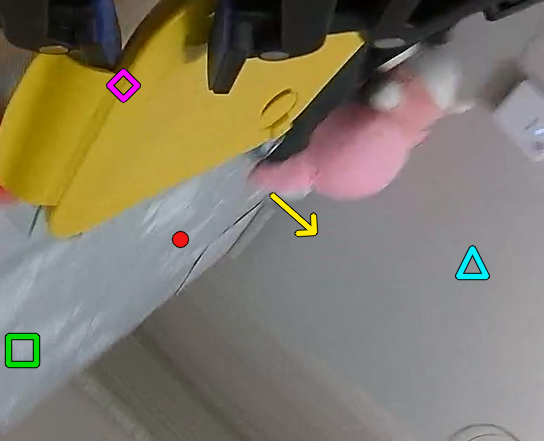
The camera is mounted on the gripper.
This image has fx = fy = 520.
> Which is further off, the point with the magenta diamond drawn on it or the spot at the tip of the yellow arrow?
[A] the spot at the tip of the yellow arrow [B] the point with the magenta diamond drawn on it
A
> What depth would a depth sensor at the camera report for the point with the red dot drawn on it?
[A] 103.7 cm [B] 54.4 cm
A
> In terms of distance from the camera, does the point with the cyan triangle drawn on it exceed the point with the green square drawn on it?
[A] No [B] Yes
B
